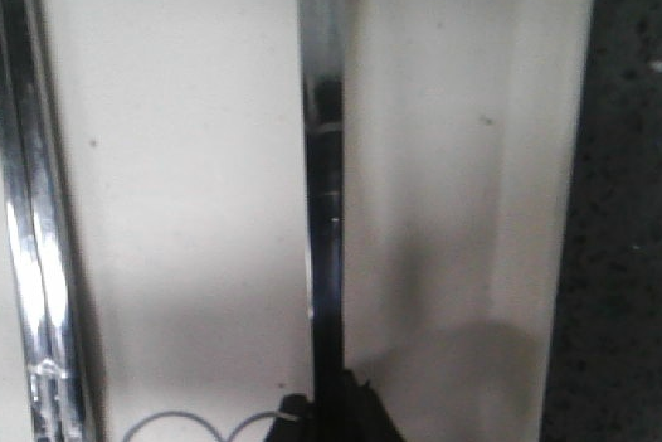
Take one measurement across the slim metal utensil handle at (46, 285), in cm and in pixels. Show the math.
Actual size: about 1.1 cm
Endpoints: (16, 289), (71, 282)
Size in the image = sqrt((71 - 16)^2 + (289 - 282)^2) = 55 px
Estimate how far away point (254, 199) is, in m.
0.12
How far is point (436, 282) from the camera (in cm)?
12.4
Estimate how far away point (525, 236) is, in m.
0.12
